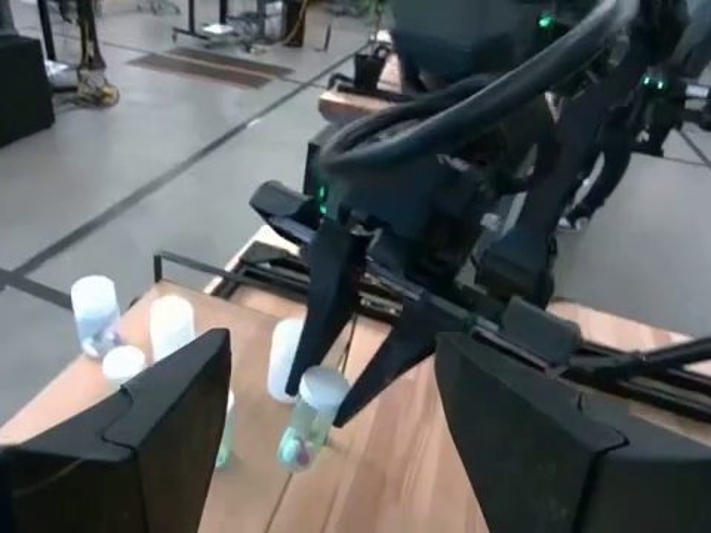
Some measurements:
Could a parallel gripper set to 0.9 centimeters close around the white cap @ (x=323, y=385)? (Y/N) N
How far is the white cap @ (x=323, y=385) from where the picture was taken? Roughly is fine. 24 centimeters
